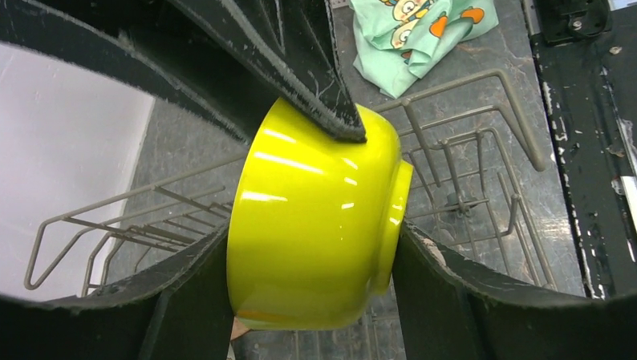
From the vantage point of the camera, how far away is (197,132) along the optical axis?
655 millimetres

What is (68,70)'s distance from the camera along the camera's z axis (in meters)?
0.627

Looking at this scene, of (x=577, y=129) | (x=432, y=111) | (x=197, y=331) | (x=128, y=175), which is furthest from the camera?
(x=128, y=175)

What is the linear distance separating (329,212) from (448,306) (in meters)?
0.045

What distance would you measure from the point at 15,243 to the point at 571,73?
31.95 inches

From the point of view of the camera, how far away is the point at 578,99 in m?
0.399

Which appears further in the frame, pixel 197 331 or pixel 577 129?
pixel 577 129

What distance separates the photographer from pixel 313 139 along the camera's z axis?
118 millimetres

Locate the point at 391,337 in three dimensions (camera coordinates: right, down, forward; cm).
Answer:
(8.2, 17.8, 38.8)

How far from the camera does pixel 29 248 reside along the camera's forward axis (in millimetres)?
545

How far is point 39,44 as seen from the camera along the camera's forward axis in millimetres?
118

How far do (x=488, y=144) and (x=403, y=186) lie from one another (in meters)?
0.345

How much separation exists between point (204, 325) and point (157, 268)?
0.020m

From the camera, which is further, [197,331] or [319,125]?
[319,125]

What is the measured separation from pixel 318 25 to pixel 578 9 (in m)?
0.465

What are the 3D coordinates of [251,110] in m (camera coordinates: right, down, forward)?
(-0.025, -0.026, 0.130)

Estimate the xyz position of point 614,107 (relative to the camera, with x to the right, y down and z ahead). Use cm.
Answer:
(32.9, -8.0, 37.9)

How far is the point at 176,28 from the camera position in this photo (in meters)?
0.129

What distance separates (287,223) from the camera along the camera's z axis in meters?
0.110

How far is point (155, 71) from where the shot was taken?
120 millimetres

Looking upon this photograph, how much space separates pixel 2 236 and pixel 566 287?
742mm

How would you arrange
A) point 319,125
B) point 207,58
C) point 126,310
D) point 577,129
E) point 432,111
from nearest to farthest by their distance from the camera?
point 126,310, point 319,125, point 207,58, point 577,129, point 432,111

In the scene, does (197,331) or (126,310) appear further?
(197,331)
